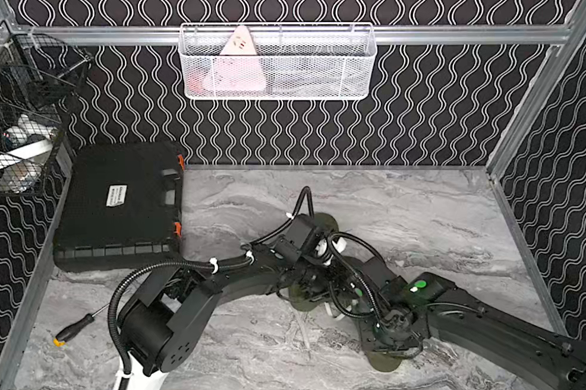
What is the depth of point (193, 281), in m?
0.586
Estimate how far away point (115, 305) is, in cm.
52.0
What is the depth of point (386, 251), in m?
1.068
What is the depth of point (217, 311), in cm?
96.3
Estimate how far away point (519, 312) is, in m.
0.971
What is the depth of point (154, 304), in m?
0.571
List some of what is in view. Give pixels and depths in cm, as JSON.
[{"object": "screwdriver black yellow handle", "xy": [60, 341], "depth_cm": 90.5}, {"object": "white wire basket", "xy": [210, 73], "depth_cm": 89.4}, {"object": "pink triangle card", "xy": [235, 69], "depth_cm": 88.4}, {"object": "black tool case", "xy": [123, 205], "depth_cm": 105.9}]
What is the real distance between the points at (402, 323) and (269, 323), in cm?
38.7
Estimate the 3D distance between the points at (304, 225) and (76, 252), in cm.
52.0
